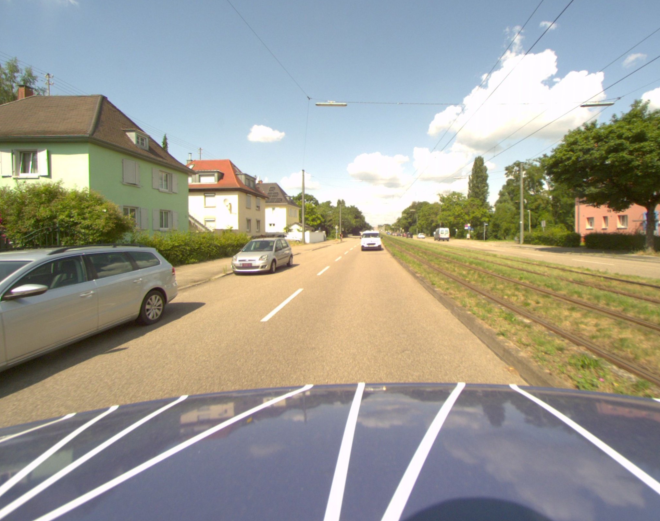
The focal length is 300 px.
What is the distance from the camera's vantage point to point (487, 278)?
8988 millimetres

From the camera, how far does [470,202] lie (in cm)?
6451

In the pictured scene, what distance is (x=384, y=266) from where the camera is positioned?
551 inches

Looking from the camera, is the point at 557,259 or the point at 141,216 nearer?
the point at 557,259

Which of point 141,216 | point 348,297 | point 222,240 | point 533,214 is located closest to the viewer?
point 348,297

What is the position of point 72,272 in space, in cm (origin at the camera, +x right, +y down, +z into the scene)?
(-364, 15, 472)

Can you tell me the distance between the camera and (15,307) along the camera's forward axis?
3722 mm

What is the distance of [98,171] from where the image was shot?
711 inches

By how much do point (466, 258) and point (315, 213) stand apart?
58.8 metres

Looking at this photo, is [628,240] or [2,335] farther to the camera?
[628,240]

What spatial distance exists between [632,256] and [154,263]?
2529 cm

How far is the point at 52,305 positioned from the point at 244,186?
35.2 m

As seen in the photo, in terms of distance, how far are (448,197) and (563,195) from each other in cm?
2633

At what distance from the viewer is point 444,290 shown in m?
7.40

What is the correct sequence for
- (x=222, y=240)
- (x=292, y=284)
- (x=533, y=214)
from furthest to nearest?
(x=533, y=214), (x=222, y=240), (x=292, y=284)

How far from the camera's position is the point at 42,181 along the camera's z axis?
17.9 metres

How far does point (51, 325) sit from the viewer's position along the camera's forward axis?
4.12 m

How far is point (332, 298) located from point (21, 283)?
5457 millimetres

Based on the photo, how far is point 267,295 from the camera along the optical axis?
29.1 ft

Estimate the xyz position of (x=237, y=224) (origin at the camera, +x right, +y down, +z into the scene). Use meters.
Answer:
(-10.66, -4.35, 36.14)

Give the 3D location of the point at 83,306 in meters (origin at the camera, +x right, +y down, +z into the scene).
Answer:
(-3.35, 0.60, 4.57)

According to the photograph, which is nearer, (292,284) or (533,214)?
(292,284)

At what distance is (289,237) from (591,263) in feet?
124
